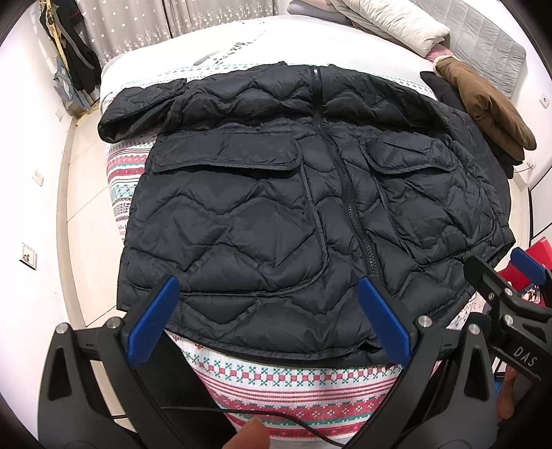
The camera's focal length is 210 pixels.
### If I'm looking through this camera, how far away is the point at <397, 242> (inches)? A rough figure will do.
9

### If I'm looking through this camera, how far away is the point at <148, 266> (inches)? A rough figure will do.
7

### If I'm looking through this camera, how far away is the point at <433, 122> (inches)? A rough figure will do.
12

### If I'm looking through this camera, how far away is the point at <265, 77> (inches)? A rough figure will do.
12

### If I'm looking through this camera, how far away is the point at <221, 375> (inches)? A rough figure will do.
7

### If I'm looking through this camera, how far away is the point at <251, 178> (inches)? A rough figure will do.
9

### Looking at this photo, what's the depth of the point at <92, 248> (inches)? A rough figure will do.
31

